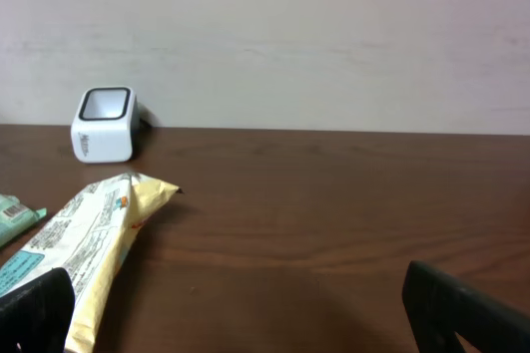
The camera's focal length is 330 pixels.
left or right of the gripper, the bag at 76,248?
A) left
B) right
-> A
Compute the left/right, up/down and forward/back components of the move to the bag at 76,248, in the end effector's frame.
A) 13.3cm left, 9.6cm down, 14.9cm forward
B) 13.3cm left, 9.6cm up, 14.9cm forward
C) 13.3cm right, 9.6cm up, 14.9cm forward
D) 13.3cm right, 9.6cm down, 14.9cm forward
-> A
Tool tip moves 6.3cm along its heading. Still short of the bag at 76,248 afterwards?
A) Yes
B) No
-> A
